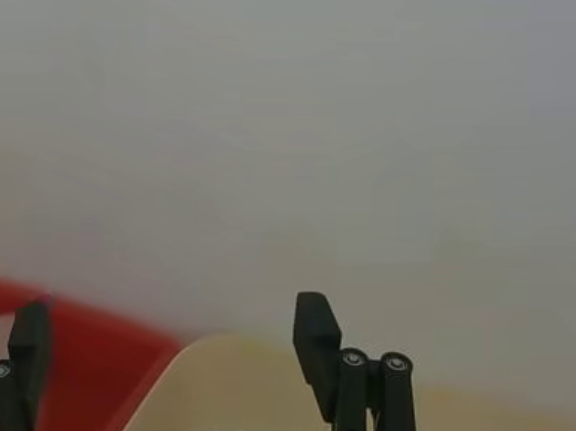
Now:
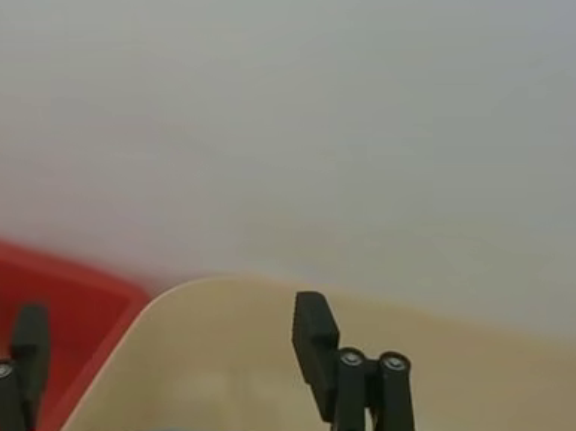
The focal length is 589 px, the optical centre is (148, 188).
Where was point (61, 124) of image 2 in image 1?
[117, 196]
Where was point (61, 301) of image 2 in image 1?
[101, 350]
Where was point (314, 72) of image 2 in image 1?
[333, 169]
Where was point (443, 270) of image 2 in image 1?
[433, 337]
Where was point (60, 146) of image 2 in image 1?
[113, 215]
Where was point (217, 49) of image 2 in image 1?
[256, 146]
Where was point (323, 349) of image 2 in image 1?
on the gripper
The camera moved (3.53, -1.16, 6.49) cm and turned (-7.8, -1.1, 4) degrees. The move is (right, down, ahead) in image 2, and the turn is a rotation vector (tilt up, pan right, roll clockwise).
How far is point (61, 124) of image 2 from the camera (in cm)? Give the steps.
Same point in image 1: (117, 196)
Lens distortion: small
Corrected for the turn = (117, 196) rotated by (7.8, 1.1, -4) degrees = (126, 117)
Disparity in x = 126 − 61 = 65 px
Pixels from centre = 126 − 148 = -22 px
Depth = (focal length × move right − pixels from centre × move ahead) / disparity = (589 × 3.53 − (-22) × 6.49) / 65 = (2079.17 − (-142.78)) / 65 = 2221.95 / 65 = 34.2 cm
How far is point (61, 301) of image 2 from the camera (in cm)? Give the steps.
Same point in image 1: (101, 350)
Lens distortion: small
Corrected for the turn = (101, 350) rotated by (7.8, 1.1, -4) degrees = (122, 269)
Disparity in x = 122 − 61 = 61 px
Pixels from centre = 122 − 148 = -26 px
Depth = (focal length × move right − pixels from centre × move ahead) / disparity = (589 × 3.53 − (-26) × 6.49) / 61 = (2079.17 − (-168.74)) / 61 = 2247.91 / 61 = 36.9 cm
